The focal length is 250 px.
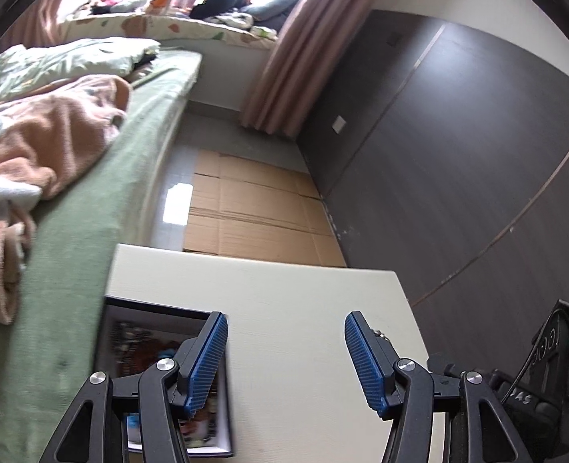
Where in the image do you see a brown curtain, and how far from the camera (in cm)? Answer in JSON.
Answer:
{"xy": [295, 53], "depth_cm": 115.9}

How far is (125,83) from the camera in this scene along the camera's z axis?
0.395 metres

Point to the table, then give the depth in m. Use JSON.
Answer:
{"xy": [291, 294], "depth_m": 0.300}

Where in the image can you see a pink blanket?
[15, 150]

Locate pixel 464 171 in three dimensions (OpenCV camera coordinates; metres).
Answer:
(0.558, -0.199, 0.604)

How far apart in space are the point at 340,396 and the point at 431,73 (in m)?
1.096

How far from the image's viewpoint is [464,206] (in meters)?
0.597

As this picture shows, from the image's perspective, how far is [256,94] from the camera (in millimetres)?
1329

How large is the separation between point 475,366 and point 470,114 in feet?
2.543

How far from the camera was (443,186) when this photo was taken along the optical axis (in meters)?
0.676

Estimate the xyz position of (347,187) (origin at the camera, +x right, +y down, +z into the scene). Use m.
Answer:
(0.301, -0.212, 1.147)

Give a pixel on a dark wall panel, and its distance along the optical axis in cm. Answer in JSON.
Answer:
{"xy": [463, 154], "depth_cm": 60.8}

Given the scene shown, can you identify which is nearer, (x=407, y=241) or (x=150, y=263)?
(x=150, y=263)

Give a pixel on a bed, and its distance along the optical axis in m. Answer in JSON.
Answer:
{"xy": [95, 198], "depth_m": 0.261}

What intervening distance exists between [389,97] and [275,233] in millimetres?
813

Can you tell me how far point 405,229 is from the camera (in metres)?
0.807

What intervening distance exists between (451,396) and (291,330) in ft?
0.733

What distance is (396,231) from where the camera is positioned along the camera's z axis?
84.3 cm

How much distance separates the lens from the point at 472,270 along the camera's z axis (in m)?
0.544

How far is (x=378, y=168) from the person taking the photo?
3.189 ft

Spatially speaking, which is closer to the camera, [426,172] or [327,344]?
[327,344]

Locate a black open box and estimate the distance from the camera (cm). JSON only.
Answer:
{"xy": [142, 344], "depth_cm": 16.9}

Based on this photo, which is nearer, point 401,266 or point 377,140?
point 401,266
